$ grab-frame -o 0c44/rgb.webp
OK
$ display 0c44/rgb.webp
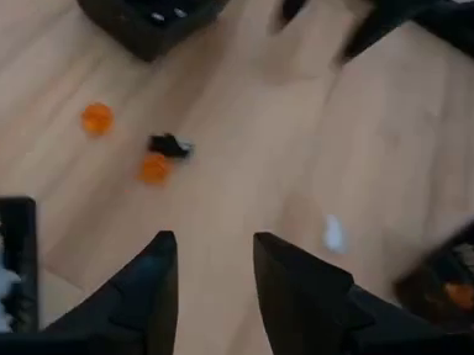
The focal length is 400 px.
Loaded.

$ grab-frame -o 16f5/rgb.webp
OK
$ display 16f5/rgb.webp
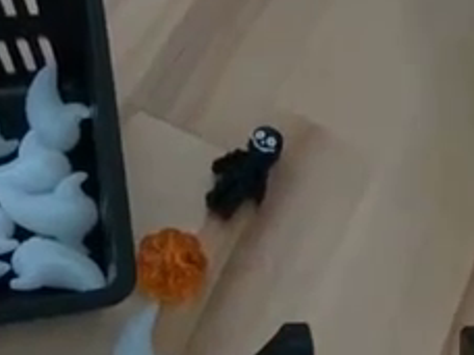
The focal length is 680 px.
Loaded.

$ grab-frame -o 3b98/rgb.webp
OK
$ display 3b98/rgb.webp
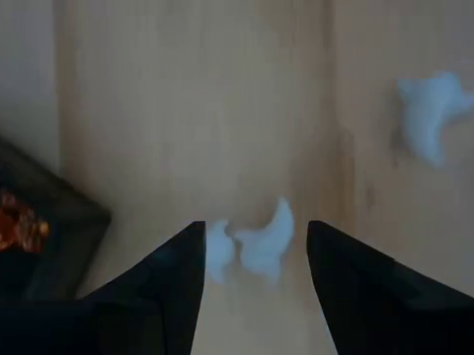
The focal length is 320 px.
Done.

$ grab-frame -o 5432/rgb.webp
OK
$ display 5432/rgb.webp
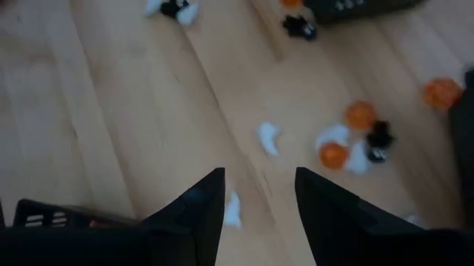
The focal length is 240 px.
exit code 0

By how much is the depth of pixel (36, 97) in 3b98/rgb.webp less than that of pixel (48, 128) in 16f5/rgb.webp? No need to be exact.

70 mm

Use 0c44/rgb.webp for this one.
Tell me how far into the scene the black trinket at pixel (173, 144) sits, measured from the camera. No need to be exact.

318 mm

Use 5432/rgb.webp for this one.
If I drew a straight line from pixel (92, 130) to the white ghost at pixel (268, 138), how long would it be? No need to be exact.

216 mm

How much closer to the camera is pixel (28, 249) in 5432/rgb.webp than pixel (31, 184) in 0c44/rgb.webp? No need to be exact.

225 mm

